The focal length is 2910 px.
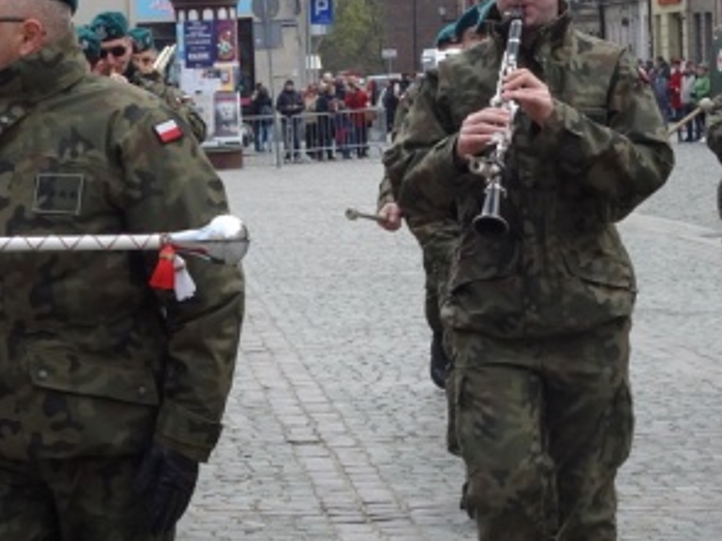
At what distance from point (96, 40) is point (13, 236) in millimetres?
9833

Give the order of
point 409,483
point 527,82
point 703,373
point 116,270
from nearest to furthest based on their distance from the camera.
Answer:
point 116,270 < point 527,82 < point 409,483 < point 703,373

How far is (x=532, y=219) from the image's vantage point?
759cm

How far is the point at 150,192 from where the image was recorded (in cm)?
574

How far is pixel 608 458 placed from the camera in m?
7.64

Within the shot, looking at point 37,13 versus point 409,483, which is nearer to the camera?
point 37,13

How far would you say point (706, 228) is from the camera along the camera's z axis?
29226 mm

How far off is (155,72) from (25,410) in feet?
34.9

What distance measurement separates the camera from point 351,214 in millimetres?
14117

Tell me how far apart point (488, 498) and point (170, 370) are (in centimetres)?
198

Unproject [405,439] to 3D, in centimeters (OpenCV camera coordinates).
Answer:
(21, 80, 1385)

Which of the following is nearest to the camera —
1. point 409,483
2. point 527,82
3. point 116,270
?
point 116,270

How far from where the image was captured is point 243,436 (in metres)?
14.1

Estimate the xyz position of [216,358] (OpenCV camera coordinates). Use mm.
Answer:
(-283, 173, 5690)

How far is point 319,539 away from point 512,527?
338cm

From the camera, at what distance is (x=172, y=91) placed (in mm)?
12410

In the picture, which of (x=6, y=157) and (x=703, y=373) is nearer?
(x=6, y=157)

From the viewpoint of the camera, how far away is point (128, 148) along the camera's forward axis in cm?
574

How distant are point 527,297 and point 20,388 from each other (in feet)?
7.05

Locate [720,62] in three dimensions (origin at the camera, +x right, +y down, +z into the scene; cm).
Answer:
(765, -442, 6235)

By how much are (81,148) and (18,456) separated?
24.6 inches

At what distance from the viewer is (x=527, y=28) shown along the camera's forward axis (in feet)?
25.0
